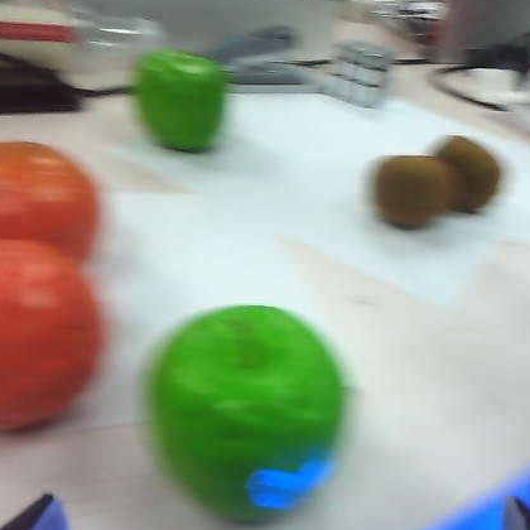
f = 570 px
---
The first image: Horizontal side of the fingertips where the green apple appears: left
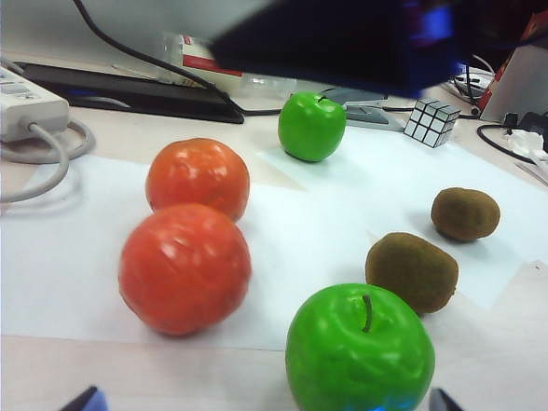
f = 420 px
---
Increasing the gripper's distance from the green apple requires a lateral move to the left.
